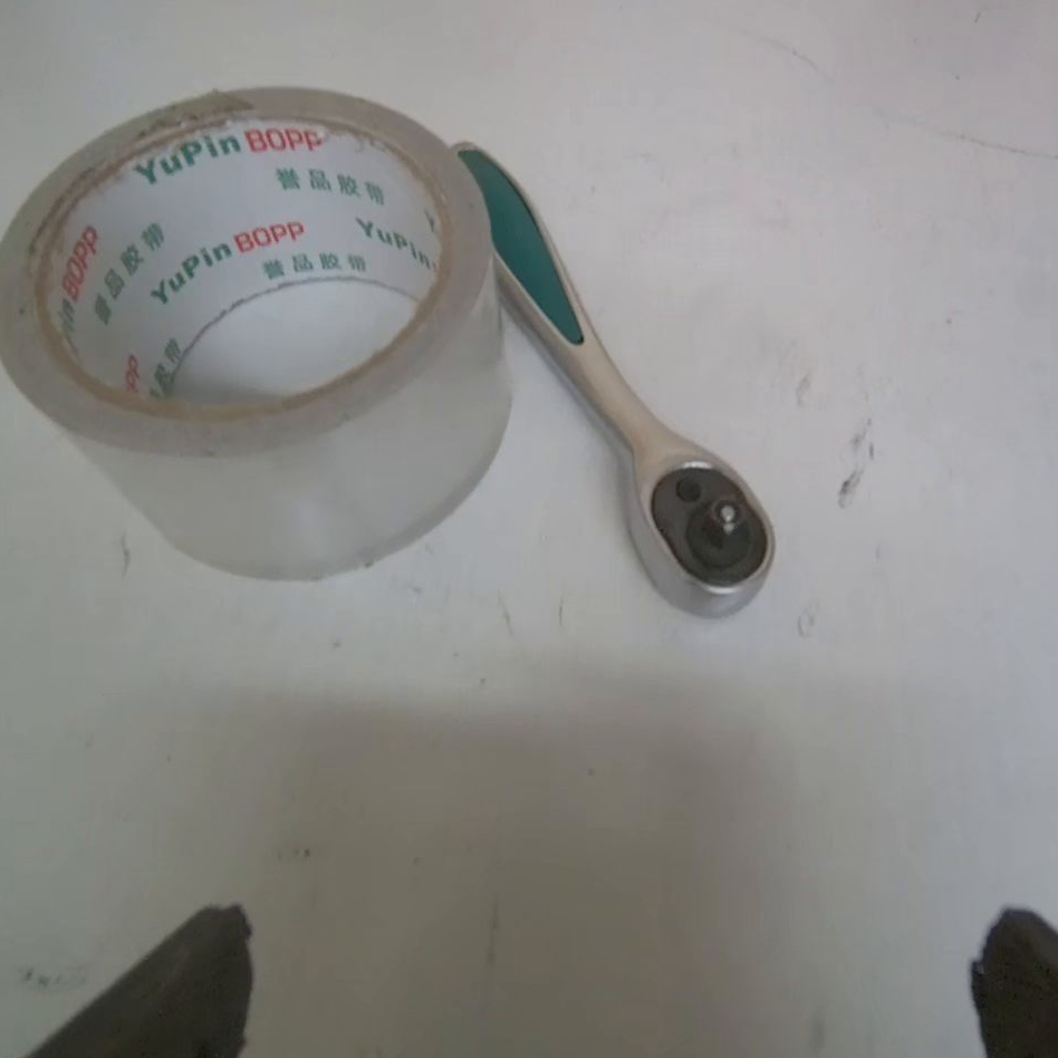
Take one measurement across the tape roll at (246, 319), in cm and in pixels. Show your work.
Real size ≈ 10.6 cm
Opposite edges: (101, 136), (463, 498)
Size in the image = √((463 - 101)² + (498 - 136)²) = 512 px
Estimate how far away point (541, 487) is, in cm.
17.9
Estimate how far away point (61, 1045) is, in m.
0.07
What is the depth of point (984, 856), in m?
0.14
